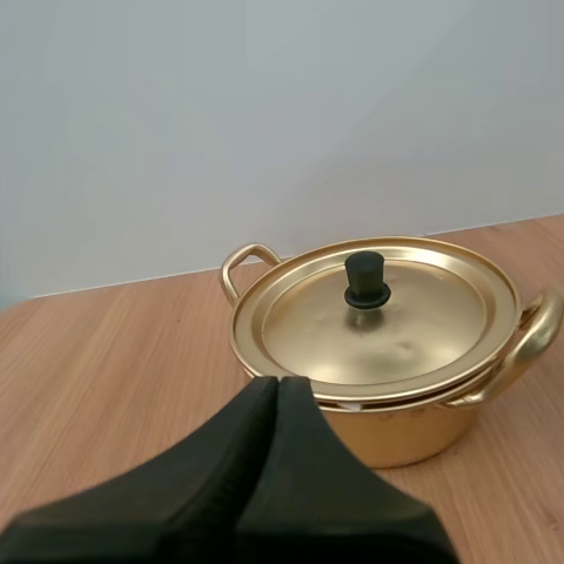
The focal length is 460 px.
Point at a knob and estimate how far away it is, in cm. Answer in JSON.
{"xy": [367, 280], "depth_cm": 24.7}
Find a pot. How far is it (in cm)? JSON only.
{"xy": [404, 429], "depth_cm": 21.9}
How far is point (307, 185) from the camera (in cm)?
46.4
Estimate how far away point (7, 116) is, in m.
0.408
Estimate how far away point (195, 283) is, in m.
0.480
